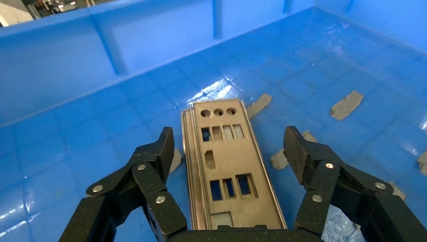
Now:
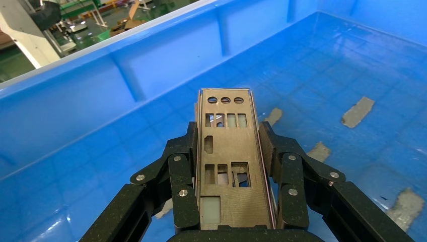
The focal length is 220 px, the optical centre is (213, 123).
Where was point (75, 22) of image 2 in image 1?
[64, 2]
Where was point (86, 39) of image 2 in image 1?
hidden
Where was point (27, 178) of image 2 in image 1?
out of view
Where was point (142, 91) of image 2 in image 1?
[123, 65]
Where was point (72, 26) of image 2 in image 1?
[60, 6]
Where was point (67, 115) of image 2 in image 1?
[35, 80]
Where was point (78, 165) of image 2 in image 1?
[44, 137]
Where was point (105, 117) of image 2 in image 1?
[80, 89]
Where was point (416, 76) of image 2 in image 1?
[405, 76]
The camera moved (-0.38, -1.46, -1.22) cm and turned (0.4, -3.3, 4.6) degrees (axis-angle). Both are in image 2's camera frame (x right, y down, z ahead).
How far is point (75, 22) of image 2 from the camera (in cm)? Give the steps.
Match in image 1: (64, 2)
Lens distortion: small
Without the rotation = (64, 2) rotated by (-0.4, 3.3, -4.6) degrees = (74, 20)
Parallax in y = 20 - 22 = -2 px, too small to triangulate
Depth by eye ≈ 289.6 cm
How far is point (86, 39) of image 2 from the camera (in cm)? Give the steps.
Match in image 1: hidden, so can't triangulate
Depth by eye ≈ 257.5 cm
